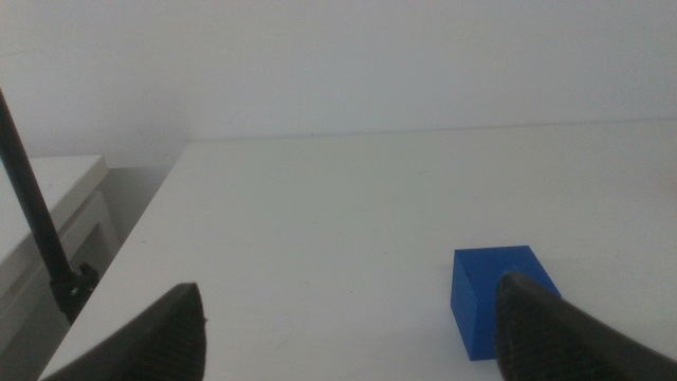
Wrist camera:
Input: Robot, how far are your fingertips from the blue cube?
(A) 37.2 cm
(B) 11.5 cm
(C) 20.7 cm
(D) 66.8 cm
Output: C
